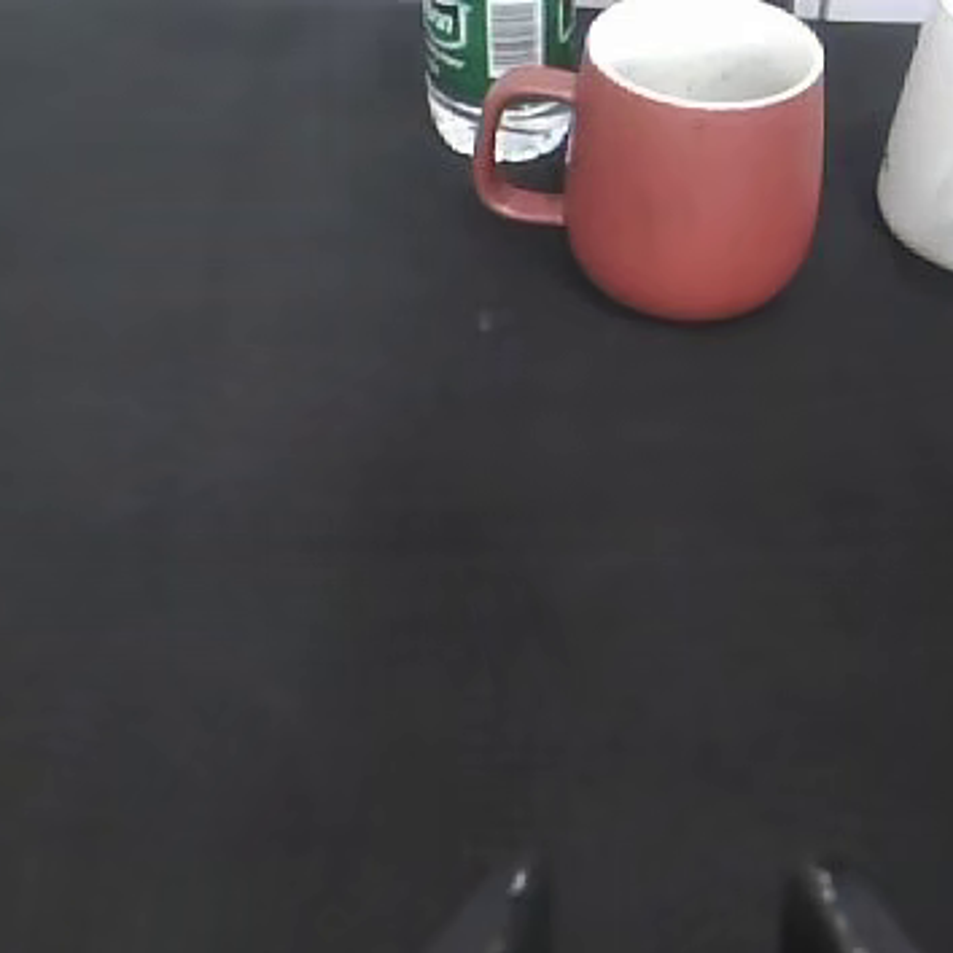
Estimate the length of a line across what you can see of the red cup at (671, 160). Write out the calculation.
Real span: about 12.2 cm
Endpoints: (475, 160), (822, 160)
Span in pixels = 822 - 475 = 347 px
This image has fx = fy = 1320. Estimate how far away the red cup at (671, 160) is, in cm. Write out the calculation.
Depth = focal length * real span / span in pixels = 1320 * 12.2 / 347 = 46.4 cm
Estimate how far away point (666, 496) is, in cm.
40.3
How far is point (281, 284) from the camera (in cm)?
46.5
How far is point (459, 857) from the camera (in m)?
0.317
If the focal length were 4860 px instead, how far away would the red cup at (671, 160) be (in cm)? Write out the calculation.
Depth = focal length * real span / span in pixels = 4860 * 12.2 / 347 = 170.9 cm
